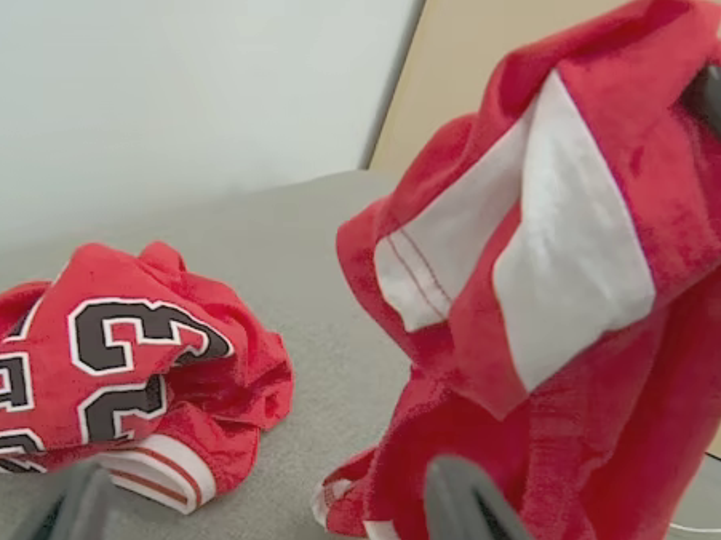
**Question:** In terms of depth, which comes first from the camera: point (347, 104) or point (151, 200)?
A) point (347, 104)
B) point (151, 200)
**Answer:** B

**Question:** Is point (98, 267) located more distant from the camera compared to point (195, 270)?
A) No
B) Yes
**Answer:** A

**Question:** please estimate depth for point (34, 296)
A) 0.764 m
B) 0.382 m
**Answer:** B

